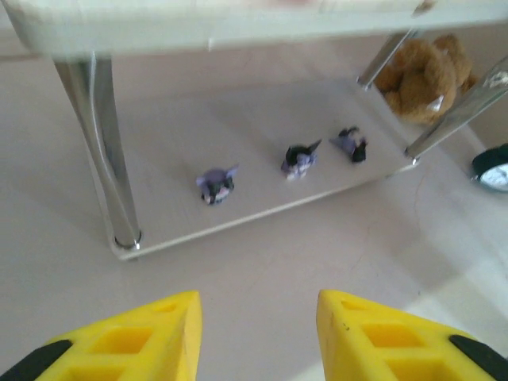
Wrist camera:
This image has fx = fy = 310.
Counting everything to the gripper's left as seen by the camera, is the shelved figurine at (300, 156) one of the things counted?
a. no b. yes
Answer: a
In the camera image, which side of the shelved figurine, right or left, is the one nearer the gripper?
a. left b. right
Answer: a
